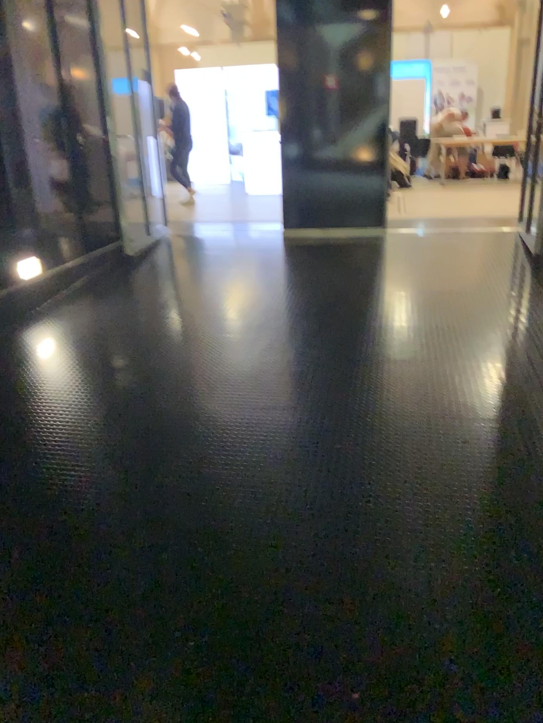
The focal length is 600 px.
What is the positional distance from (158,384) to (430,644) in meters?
2.04

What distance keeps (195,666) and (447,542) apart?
0.94m

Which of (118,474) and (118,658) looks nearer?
(118,658)

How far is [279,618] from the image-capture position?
181cm

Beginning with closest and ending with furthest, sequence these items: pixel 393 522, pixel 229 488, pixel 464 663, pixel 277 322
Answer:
1. pixel 464 663
2. pixel 393 522
3. pixel 229 488
4. pixel 277 322

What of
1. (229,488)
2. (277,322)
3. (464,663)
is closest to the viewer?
(464,663)

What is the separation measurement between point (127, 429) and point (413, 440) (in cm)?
134

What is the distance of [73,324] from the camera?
4.29 metres

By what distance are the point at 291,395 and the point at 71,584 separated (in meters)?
1.47

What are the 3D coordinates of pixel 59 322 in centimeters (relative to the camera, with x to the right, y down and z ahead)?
(-155, -27, 438)

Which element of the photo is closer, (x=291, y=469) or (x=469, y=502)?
(x=469, y=502)

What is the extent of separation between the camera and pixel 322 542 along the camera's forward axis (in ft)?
6.91

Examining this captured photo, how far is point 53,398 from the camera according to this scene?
3.22m

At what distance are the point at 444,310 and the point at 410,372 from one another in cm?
100

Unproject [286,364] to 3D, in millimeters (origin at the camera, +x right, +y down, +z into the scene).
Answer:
(75, 28, 3455)

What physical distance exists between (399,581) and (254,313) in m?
2.59

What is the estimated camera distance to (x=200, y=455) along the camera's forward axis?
2648 millimetres

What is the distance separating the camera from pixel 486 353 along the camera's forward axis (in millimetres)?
3426

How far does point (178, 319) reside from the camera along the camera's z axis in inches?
167

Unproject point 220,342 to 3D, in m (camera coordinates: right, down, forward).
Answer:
(-0.33, -0.11, 3.81)

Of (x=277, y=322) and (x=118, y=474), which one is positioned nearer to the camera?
(x=118, y=474)

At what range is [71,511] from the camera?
233 centimetres

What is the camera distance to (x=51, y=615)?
1861 mm
